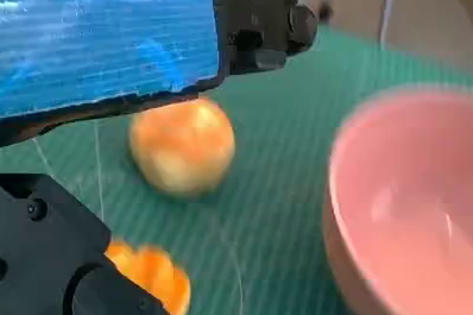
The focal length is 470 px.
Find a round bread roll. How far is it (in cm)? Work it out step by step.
Position in the image: (181, 142)
Edge pixels: (136, 160), (234, 139)
Span in the image = √((234 - 136)² + (160 - 139)²) = 100 px
Physical span ≈ 7.2 cm
Depth = focal length × physical span / span in the image = 470 × 7.2 / 100 = 33.8 cm
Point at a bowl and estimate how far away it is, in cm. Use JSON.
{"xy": [466, 212], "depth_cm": 34.2}
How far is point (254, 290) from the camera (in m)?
0.314
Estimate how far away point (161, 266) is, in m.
0.274
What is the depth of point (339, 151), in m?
0.265
